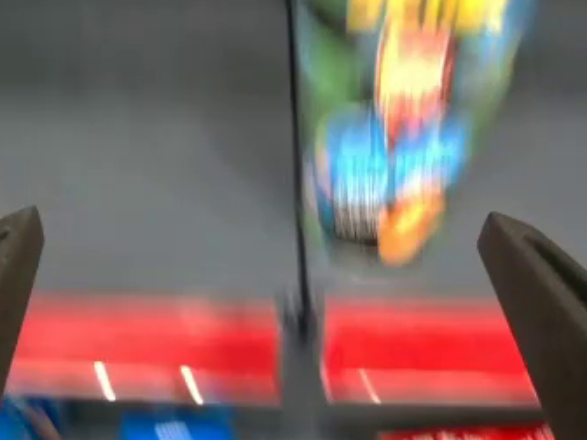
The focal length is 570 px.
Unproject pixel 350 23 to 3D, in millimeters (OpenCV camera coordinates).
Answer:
(18, -67, 203)

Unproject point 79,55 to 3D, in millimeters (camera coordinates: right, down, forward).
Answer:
(-150, -116, 390)

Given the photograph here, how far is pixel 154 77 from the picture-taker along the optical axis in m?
0.376

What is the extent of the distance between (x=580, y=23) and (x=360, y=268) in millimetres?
264

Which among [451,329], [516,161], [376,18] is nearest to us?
[376,18]

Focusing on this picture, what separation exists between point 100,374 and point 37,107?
0.188m

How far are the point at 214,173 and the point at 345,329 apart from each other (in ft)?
0.398

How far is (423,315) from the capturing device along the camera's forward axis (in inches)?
9.80

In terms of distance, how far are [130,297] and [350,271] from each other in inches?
4.01

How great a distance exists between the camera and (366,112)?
0.679ft

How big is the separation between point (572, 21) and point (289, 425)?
1.446 ft

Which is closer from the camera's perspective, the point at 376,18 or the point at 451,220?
the point at 376,18

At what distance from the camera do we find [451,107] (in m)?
0.205

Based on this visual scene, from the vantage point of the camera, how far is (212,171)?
31.9cm

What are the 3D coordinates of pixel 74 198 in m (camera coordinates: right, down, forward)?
(-0.119, -0.012, 0.299)

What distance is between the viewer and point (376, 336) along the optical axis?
24.8cm

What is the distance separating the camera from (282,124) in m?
0.348

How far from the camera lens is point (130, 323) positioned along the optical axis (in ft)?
0.817

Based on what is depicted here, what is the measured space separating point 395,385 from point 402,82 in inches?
5.25

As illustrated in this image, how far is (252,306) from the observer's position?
0.260 m

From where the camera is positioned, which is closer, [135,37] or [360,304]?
[360,304]

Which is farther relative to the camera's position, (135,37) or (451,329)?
(135,37)

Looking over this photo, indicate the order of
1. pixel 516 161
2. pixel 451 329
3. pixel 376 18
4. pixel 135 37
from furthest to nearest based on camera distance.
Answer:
pixel 135 37 → pixel 516 161 → pixel 451 329 → pixel 376 18
